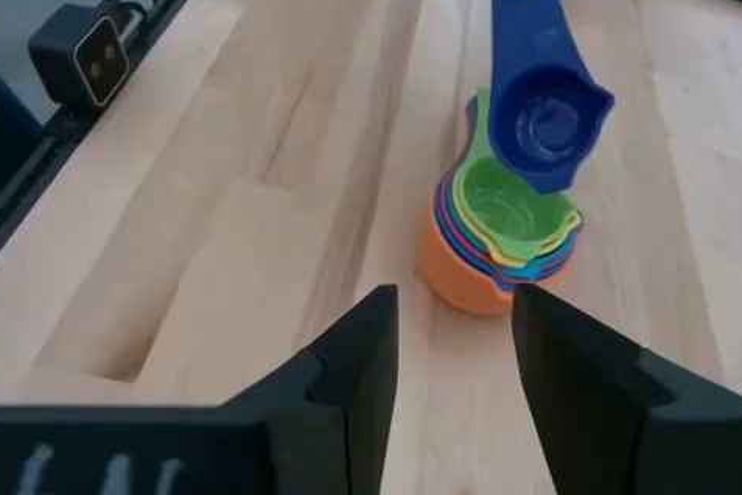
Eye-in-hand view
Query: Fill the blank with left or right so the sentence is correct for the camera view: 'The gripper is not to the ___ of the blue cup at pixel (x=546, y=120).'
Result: right
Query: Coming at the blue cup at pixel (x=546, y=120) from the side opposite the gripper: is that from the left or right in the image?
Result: right
